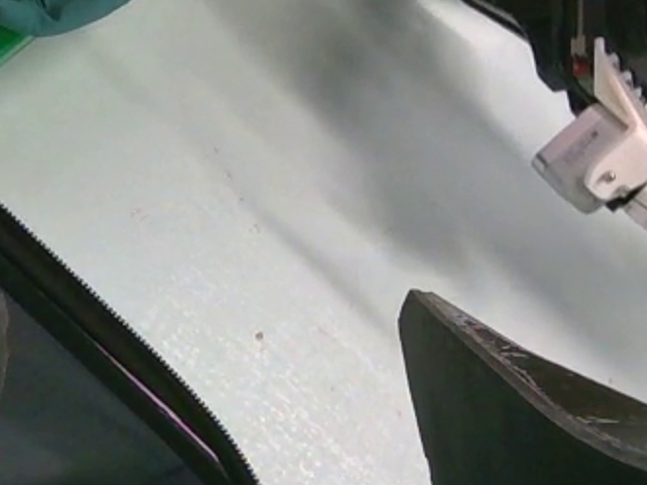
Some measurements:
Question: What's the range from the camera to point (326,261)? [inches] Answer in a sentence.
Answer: Point (326,261) is at a depth of 16.2 inches.

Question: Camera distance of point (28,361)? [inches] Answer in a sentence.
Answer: The distance from the camera to point (28,361) is 9.2 inches.

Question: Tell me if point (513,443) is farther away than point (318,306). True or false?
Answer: False

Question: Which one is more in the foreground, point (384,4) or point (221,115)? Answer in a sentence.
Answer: In the comparison between point (384,4) and point (221,115), the closer to the camera is point (221,115).

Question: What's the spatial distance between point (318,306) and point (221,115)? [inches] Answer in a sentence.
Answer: The direct distance between point (318,306) and point (221,115) works out to 4.5 inches.

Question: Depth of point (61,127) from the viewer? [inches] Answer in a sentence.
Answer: The estimated depth of point (61,127) from the camera is 14.1 inches.

